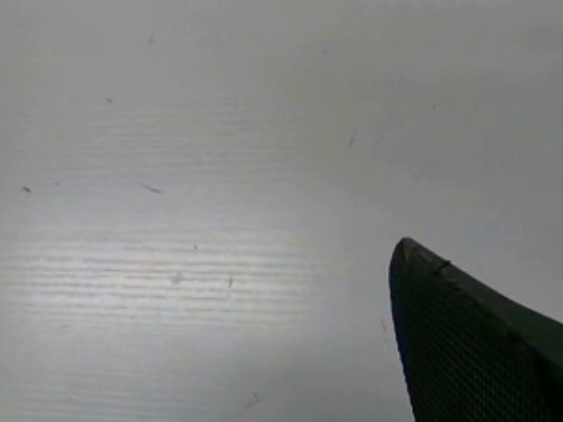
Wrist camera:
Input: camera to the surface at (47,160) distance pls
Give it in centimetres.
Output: 41.0 cm
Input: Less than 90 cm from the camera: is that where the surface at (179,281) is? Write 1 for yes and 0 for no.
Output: 1
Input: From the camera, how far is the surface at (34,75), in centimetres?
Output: 41.9 cm
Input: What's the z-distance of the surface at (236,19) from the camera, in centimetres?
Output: 43.0 cm
